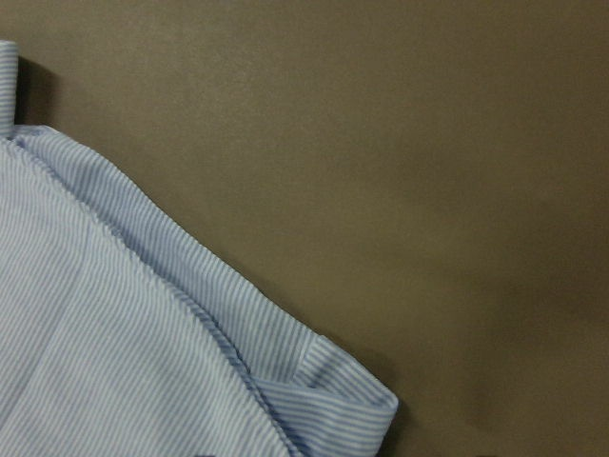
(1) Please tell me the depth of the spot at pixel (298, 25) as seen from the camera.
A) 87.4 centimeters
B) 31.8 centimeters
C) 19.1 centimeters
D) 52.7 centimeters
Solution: C
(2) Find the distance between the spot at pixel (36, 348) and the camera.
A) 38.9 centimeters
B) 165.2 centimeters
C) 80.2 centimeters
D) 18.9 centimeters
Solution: D
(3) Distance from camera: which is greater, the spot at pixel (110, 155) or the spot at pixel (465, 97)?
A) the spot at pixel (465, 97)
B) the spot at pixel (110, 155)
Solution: B
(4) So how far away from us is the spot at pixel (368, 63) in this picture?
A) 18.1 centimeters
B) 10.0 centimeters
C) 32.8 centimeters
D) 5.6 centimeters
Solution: A
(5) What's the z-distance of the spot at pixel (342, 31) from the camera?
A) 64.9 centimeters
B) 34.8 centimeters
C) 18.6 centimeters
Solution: C
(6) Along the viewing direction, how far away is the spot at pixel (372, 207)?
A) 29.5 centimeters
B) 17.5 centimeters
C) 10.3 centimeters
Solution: B
